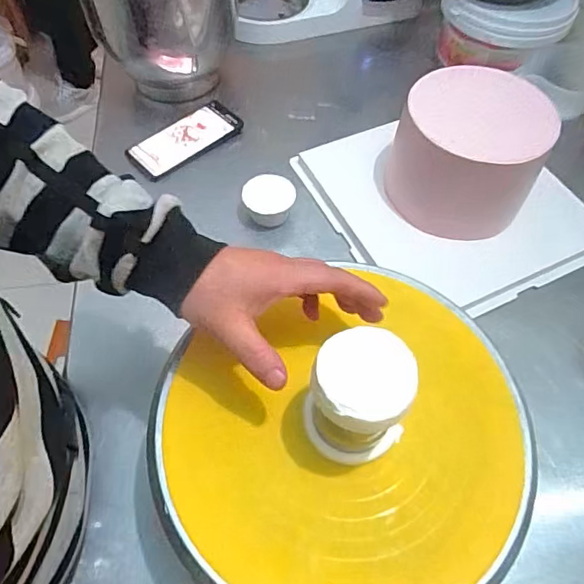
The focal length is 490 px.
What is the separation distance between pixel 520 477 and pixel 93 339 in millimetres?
450

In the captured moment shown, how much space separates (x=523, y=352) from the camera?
56.2 centimetres

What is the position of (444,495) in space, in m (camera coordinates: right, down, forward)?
(0.109, 0.146, 0.354)

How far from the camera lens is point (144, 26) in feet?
2.082

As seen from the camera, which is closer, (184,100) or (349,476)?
(349,476)

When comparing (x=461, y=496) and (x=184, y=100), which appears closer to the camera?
(x=461, y=496)

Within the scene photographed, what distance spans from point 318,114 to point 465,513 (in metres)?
0.624

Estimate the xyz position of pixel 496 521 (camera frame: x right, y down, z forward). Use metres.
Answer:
(0.141, 0.159, 0.341)

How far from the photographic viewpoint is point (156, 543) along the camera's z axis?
456 millimetres

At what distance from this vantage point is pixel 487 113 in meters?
0.550

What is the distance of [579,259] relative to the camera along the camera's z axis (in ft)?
2.022

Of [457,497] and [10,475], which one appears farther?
[457,497]

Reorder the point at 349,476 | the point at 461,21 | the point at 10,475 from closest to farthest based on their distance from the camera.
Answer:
the point at 10,475 → the point at 349,476 → the point at 461,21

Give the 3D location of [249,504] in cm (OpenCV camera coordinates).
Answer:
(-3.0, 15.0, 35.3)

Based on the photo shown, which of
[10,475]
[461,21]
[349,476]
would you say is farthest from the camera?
[461,21]

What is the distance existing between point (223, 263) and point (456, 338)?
0.215 m

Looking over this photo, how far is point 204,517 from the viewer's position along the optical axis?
35.1 cm

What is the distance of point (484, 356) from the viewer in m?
0.414

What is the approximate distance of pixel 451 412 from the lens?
389 millimetres

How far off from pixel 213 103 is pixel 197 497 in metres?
0.609

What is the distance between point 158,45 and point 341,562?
2.111ft

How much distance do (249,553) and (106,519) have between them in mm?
200

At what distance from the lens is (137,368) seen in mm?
555
